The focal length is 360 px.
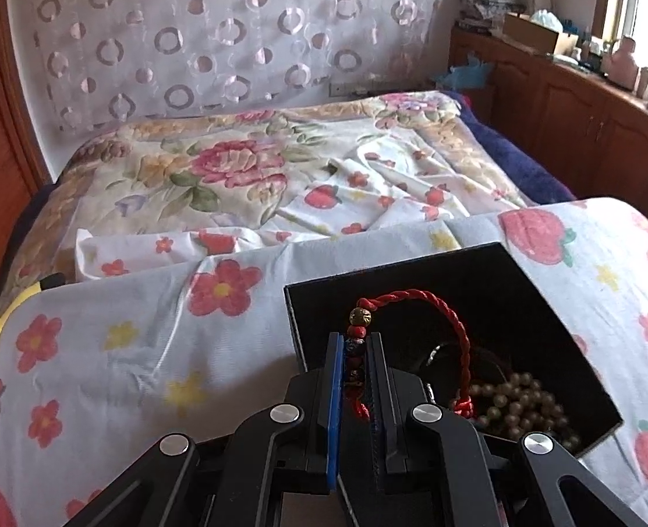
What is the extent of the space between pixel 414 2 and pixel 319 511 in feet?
6.987

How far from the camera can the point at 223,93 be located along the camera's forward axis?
1.713 meters

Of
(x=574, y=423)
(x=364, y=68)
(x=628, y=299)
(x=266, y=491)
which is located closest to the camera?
(x=266, y=491)

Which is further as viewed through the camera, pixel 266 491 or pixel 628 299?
pixel 628 299

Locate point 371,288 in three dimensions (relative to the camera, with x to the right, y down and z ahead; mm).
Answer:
(24, 13, 181)

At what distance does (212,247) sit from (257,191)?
0.261m

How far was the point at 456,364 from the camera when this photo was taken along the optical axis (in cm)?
18.7

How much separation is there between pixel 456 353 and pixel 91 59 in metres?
2.046

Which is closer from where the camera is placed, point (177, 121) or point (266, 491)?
point (266, 491)

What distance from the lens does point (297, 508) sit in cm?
14.7

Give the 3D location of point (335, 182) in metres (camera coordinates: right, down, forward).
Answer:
(0.026, -0.189, 0.824)

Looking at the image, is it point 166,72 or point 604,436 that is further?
point 166,72

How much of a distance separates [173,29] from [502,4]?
1.747 metres

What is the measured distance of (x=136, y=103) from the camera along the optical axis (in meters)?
1.593

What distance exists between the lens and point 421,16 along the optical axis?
1594mm

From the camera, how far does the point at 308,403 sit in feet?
0.290

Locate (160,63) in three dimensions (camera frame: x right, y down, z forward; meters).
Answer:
(-0.861, -1.005, 1.497)

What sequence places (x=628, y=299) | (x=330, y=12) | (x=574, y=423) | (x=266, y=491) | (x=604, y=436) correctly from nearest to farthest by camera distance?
1. (x=266, y=491)
2. (x=604, y=436)
3. (x=574, y=423)
4. (x=628, y=299)
5. (x=330, y=12)

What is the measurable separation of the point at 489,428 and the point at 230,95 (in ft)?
6.406

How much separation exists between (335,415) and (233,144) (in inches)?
40.87

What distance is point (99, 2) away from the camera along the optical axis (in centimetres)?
114.9

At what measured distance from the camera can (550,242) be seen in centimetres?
27.2

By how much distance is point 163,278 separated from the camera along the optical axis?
258mm
